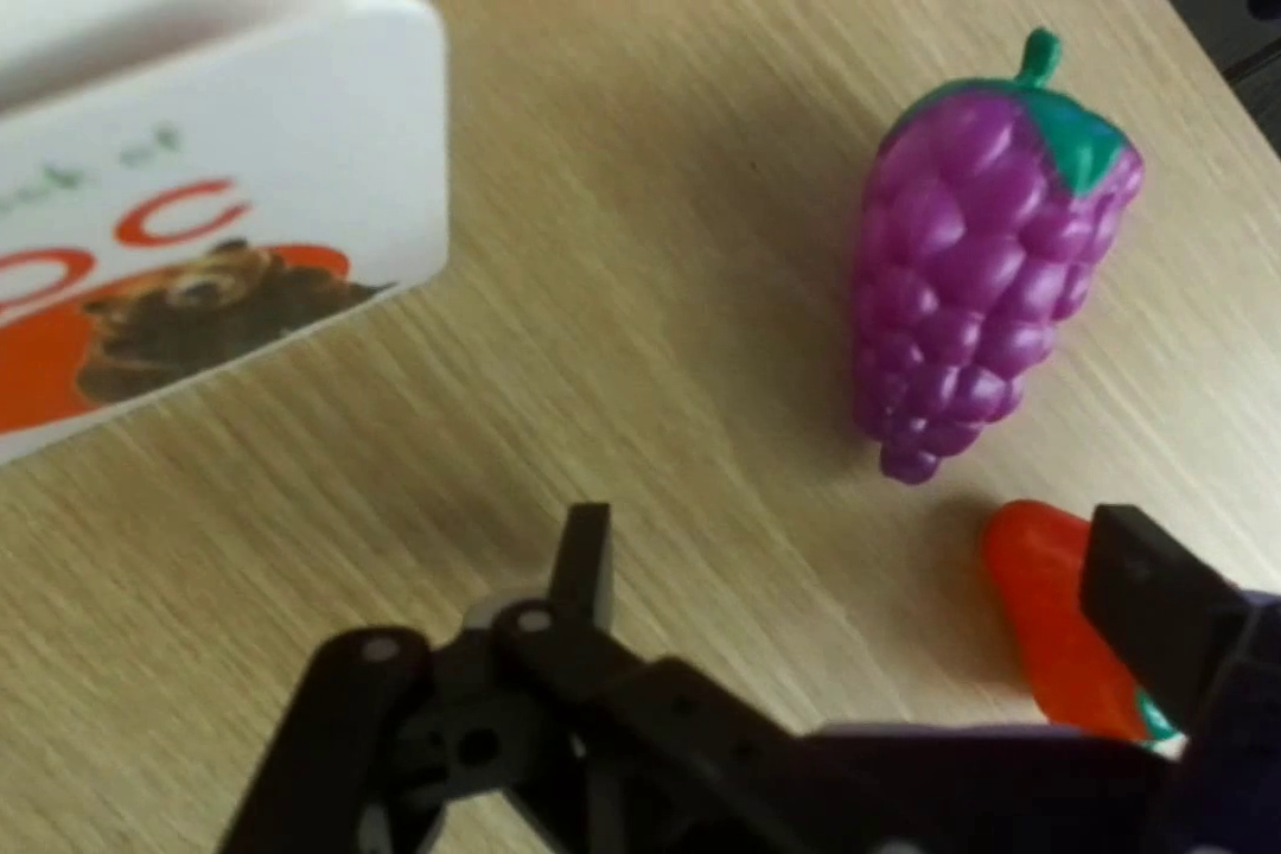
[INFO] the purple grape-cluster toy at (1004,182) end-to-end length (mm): 68
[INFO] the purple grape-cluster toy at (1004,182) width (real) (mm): 45
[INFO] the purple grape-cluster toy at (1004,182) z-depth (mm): 150
